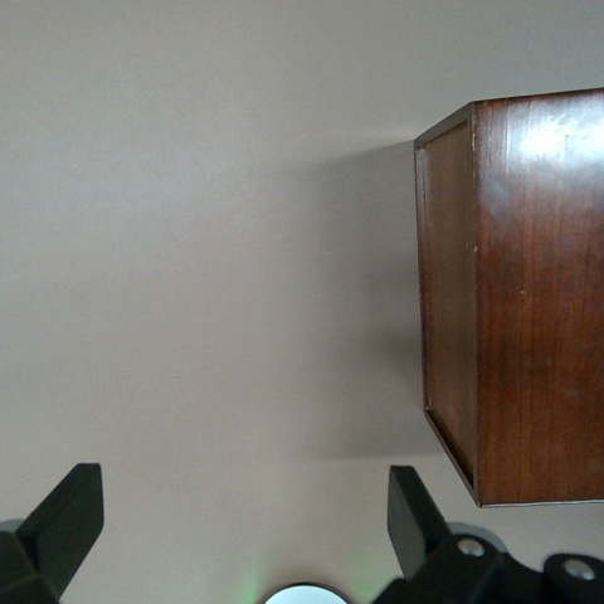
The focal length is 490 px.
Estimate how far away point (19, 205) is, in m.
0.62
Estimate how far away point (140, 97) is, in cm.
58.5
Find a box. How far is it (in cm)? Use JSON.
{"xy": [575, 291], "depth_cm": 38.9}
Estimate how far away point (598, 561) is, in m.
0.11
